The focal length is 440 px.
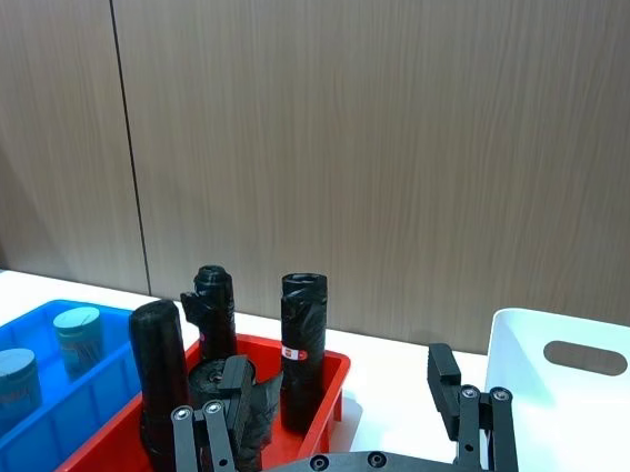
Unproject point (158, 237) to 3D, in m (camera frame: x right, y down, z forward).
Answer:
(-0.255, 0.002, 0.720)

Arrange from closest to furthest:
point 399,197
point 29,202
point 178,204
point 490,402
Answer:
1. point 490,402
2. point 399,197
3. point 178,204
4. point 29,202

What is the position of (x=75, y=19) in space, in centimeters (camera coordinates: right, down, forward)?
(-35.1, -31.7, 63.8)

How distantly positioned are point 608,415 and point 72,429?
0.549 metres

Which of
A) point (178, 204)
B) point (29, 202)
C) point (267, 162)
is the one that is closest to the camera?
point (267, 162)

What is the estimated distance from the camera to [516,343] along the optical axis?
479 millimetres

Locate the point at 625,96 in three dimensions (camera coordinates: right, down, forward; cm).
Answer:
(32.8, -14.8, 44.5)

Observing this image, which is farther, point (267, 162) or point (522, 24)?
point (267, 162)

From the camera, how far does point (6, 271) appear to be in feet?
2.828

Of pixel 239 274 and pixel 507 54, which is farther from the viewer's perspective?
pixel 239 274

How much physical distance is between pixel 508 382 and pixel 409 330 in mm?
159

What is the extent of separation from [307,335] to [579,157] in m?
0.361

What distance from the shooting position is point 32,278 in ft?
2.725

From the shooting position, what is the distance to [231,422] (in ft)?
0.447

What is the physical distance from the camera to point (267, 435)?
0.872ft

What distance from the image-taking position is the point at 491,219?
1.752ft

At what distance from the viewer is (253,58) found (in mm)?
572

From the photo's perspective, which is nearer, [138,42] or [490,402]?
[490,402]

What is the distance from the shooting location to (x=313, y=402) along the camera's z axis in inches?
17.71

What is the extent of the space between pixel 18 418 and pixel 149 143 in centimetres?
39.4

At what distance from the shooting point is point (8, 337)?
53.2 centimetres

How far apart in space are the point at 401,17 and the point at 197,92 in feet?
0.973

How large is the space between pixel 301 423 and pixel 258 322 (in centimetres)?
25.1
